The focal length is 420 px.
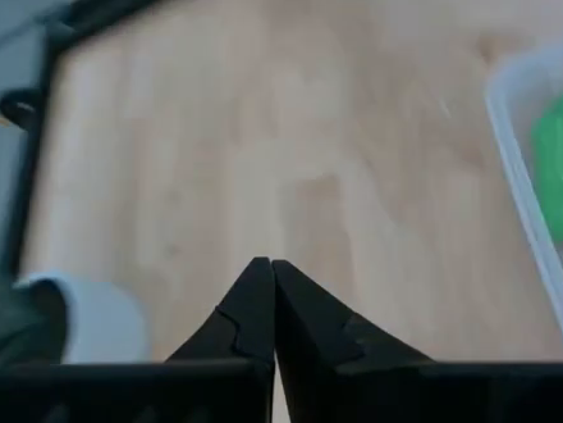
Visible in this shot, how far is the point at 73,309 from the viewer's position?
0.264m

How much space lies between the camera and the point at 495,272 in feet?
0.806

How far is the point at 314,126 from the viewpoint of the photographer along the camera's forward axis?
1.069 feet

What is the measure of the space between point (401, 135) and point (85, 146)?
33.0cm

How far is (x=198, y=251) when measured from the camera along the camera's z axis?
329 mm

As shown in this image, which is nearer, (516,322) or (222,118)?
(516,322)

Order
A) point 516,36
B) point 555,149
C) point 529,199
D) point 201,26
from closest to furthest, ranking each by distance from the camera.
point 555,149, point 529,199, point 516,36, point 201,26

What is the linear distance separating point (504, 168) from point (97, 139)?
37.7 cm

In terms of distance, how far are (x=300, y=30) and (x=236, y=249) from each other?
200mm

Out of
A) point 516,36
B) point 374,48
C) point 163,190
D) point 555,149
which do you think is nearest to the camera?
point 555,149

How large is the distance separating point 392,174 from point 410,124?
1.51 inches

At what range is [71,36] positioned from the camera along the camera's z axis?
50.8 cm

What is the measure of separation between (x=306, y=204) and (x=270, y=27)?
0.183m

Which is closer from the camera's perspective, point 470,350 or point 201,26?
point 470,350

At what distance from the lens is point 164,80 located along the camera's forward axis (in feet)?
1.369

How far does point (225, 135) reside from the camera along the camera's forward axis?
35.8 centimetres

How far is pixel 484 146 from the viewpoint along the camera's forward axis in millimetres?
271

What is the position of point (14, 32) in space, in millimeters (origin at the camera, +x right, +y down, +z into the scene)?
(-1672, -1123, 2411)

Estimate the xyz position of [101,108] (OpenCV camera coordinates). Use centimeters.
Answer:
(-20.2, -11.6, 44.5)

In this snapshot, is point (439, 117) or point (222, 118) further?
point (222, 118)

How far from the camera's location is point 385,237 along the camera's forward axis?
0.905 feet

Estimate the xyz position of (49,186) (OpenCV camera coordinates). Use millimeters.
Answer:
(-261, -28, 439)

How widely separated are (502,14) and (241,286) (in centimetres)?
30.2
